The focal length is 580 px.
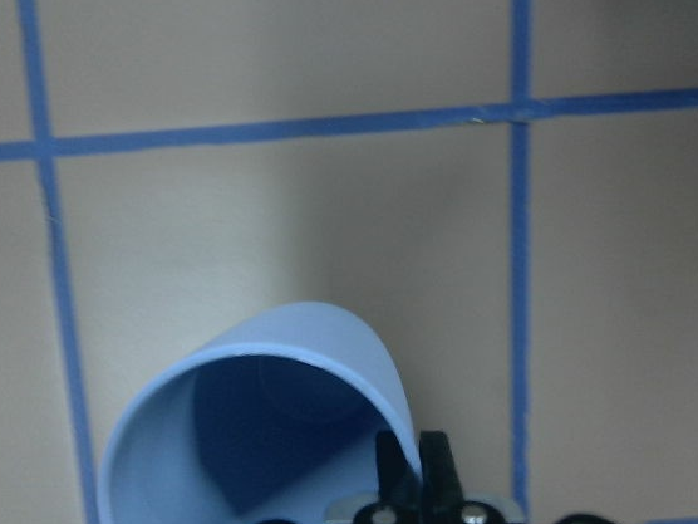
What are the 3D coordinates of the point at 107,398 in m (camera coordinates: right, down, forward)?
(-0.132, 0.075, 0.322)

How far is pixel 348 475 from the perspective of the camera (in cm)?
20.3

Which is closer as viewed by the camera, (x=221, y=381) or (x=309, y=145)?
(x=221, y=381)

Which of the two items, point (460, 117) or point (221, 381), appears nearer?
point (221, 381)

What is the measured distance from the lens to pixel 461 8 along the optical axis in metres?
0.28

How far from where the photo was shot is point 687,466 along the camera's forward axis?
31.3cm

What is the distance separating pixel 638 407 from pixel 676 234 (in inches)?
3.72

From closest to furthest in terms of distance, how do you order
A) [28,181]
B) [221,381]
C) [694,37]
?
[221,381], [694,37], [28,181]

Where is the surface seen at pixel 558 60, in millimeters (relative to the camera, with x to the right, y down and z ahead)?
(103, -99, 284)

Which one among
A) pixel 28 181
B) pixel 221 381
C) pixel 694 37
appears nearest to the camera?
pixel 221 381

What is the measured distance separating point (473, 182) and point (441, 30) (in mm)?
76

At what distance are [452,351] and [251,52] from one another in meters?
0.18

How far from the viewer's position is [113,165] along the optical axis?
302 millimetres

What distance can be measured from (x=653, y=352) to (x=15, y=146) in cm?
34.9

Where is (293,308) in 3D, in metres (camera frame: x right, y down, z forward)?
(-0.024, 0.020, 0.247)

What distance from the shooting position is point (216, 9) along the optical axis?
289 millimetres

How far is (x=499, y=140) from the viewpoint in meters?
0.29

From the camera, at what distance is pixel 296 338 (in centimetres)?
15.3

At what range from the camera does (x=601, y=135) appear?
289 millimetres

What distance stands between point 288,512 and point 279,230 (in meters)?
0.15

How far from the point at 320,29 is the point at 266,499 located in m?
0.21

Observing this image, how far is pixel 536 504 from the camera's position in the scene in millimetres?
320

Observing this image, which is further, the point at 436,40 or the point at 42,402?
the point at 42,402
